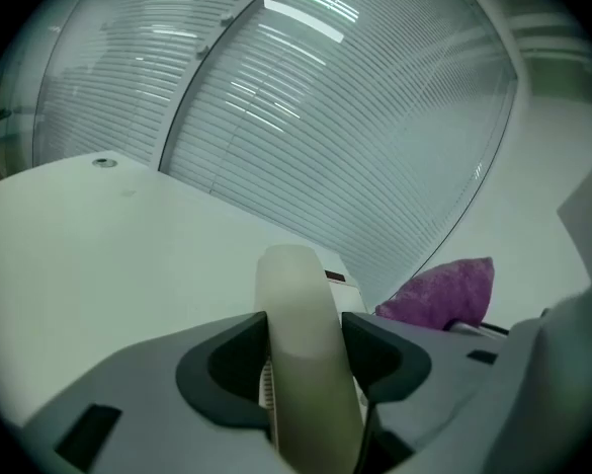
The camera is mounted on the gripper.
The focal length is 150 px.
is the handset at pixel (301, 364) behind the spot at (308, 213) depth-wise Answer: No.
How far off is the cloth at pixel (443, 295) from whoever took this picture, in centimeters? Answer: Approximately 9.0cm.
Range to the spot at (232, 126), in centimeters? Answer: Approximately 32.4cm.
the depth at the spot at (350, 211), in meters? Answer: Approximately 0.462m.
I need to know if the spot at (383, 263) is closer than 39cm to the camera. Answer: No.
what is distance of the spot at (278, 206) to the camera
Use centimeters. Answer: Approximately 43.8cm.
